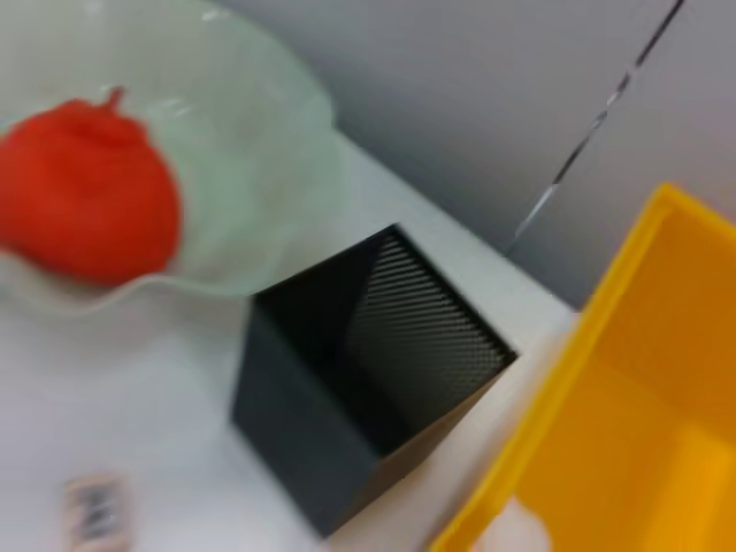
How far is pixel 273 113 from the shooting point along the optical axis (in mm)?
403

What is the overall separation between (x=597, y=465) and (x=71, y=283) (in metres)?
0.275

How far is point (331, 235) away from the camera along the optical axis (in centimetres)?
39.6

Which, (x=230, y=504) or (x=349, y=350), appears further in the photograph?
(x=349, y=350)

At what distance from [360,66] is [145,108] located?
0.143 meters

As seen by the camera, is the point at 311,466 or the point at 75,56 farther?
the point at 75,56

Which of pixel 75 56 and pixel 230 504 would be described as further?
pixel 75 56

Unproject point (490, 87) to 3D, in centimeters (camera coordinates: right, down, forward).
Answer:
(7.0, -11.5, 42.4)

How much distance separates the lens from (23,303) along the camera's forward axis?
1.087ft

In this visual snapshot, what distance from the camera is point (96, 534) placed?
286mm

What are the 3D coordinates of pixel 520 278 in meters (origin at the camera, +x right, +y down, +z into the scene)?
(0.087, 0.001, 0.416)

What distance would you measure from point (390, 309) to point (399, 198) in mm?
130

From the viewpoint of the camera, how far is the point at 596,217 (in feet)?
1.472

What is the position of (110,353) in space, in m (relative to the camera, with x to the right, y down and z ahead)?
(-0.124, 0.036, 0.329)

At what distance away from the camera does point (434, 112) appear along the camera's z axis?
1.503 ft

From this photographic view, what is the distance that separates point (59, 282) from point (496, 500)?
22.3 centimetres

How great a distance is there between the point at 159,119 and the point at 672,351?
31.6 cm

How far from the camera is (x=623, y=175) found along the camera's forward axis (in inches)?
16.45

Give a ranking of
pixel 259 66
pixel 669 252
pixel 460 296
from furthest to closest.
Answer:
pixel 259 66 → pixel 669 252 → pixel 460 296

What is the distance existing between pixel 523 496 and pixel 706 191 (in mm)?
200

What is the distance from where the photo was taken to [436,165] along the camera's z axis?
0.487 meters

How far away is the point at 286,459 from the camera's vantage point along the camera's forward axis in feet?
0.979

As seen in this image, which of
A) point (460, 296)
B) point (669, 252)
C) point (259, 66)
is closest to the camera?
point (460, 296)
